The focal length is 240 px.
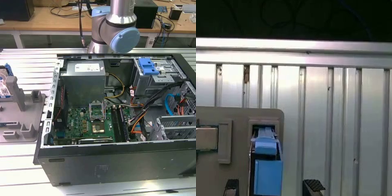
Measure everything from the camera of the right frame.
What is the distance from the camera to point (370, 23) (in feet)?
4.06

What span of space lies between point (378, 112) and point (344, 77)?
6.9cm

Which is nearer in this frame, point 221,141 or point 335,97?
point 221,141

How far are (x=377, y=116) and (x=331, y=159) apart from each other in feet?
0.29

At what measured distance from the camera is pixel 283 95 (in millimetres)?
341

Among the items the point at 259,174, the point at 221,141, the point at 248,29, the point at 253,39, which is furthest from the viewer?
the point at 248,29

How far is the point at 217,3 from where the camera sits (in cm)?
112.9

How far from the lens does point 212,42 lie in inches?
12.83

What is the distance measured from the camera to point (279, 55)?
342 millimetres

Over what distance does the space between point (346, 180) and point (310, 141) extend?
0.08 meters

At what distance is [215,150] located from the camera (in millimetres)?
314

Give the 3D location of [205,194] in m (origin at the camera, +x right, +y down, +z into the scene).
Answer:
(-0.121, 0.135, 0.313)

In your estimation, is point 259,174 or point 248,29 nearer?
point 259,174

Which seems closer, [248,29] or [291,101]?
[291,101]

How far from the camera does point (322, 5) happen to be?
1.20m

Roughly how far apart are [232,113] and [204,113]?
4.0 cm

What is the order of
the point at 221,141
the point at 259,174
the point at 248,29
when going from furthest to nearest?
1. the point at 248,29
2. the point at 221,141
3. the point at 259,174

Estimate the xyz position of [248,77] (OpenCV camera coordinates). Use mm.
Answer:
(-65, -30, 337)

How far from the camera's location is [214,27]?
1128mm

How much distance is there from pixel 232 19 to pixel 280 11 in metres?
0.24

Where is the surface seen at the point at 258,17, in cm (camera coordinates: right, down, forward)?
(-17.8, -39.6, 115.6)

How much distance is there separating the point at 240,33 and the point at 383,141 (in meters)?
0.95

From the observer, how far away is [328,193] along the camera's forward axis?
347 mm
